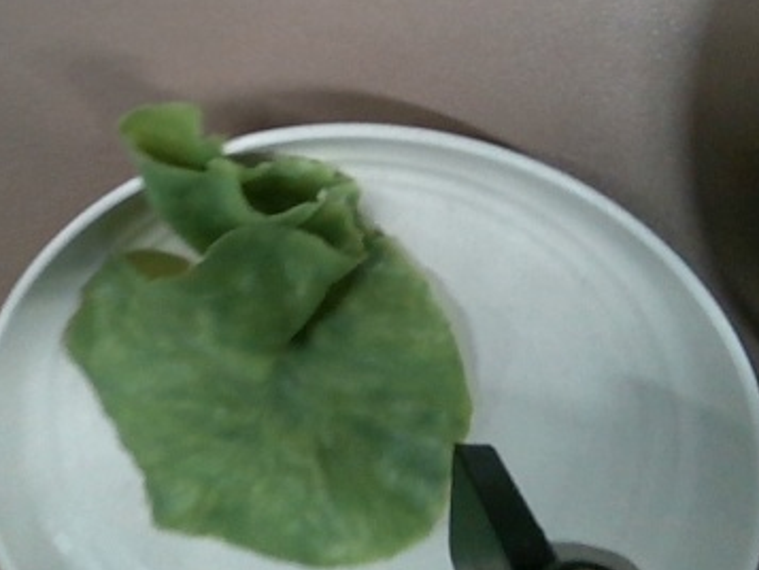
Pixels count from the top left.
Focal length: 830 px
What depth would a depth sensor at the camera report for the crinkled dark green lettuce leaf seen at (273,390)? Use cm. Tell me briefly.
About 21.2cm from the camera.
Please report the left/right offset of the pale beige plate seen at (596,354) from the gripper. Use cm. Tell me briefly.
9.5cm to the right to line up with the pale beige plate seen at (596,354).
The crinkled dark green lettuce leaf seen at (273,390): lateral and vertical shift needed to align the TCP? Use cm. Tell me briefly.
Shift 1.3cm to the right and 0.2cm up.
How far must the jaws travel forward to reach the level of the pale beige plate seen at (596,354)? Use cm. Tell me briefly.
Around 4.4cm forward.
